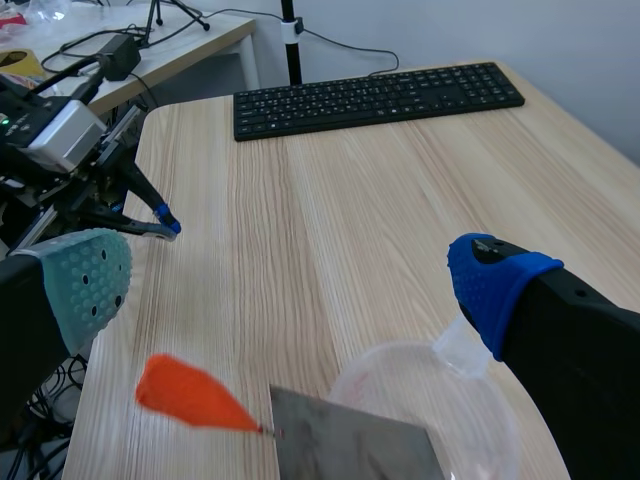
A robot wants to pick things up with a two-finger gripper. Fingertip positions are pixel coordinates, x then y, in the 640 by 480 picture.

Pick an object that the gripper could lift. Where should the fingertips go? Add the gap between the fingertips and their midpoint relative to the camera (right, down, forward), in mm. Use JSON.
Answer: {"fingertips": [[122, 415], [228, 372]], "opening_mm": 68, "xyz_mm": [-96, 100, 249]}

